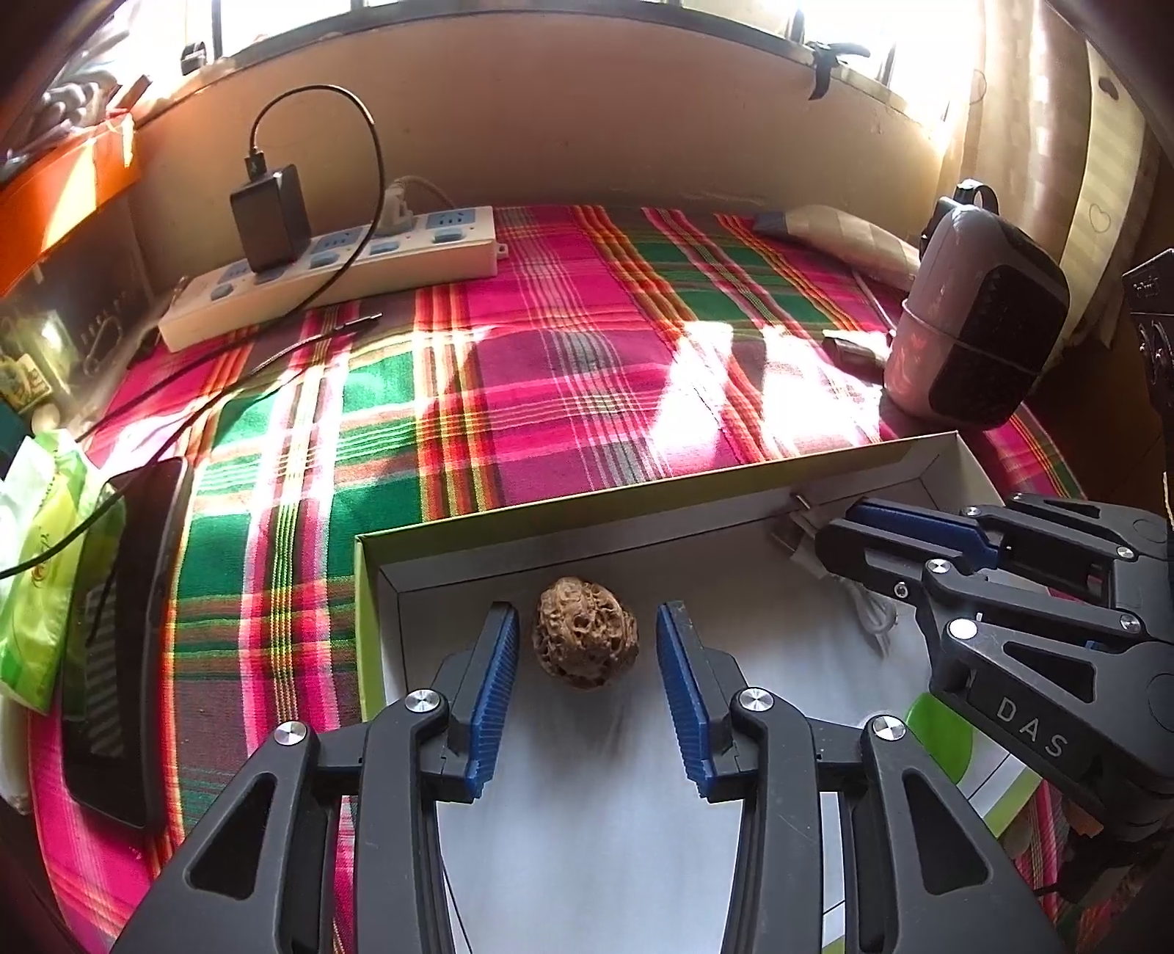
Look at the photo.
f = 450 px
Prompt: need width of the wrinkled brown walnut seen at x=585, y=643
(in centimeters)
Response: That'd be about 2.7 cm.

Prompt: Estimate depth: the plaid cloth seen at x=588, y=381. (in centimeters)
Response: It's about 19.9 cm away.

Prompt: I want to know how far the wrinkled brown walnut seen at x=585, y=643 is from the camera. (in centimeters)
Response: 10.5 cm from the camera.

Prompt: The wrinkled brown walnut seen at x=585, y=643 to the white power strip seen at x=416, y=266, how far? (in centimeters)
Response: That's roughly 23.9 cm.

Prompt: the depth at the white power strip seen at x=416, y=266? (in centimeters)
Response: About 23.2 cm from the camera.

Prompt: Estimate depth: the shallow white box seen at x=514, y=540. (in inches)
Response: Roughly 4.9 in.

